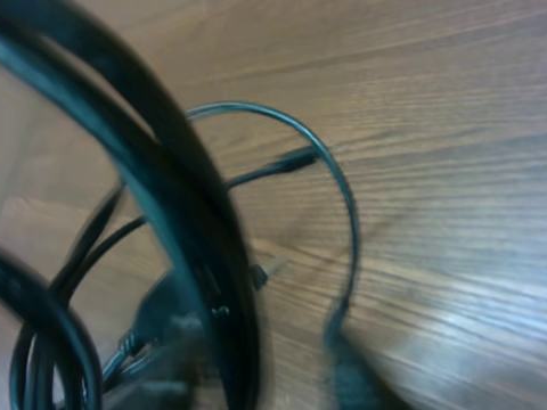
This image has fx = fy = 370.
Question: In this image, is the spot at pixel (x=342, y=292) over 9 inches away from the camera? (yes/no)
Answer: Yes.

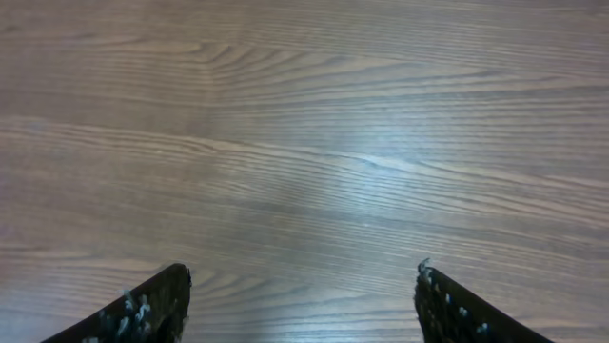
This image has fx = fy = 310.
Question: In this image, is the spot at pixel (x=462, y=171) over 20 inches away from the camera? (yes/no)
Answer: No.

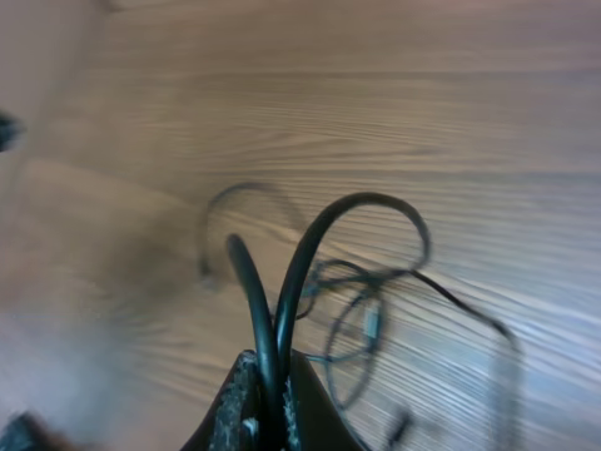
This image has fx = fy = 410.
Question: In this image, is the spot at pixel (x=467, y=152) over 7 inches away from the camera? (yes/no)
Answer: Yes.

